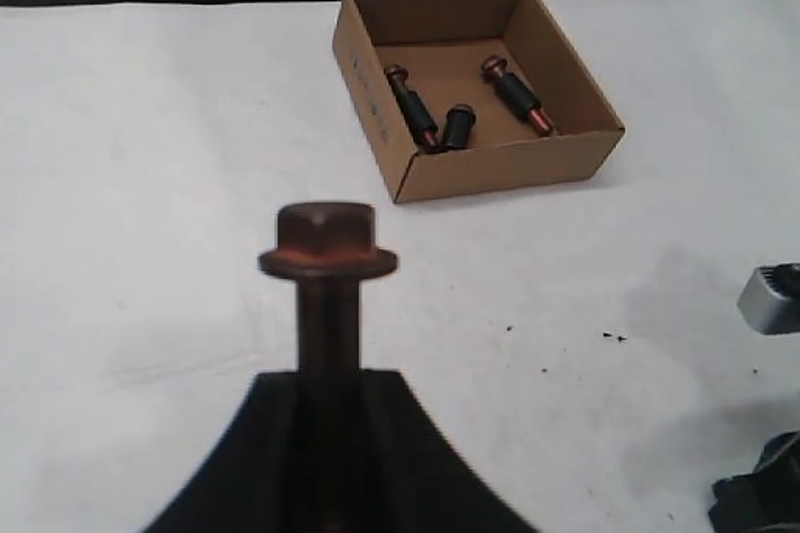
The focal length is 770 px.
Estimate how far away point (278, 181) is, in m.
0.485
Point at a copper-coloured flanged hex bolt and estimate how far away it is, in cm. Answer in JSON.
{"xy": [512, 89], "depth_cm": 55.1}
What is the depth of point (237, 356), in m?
0.410
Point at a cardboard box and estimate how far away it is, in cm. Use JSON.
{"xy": [438, 35], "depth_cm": 58.2}
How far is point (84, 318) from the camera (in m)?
0.409
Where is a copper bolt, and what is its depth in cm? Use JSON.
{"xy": [325, 253], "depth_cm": 10.3}
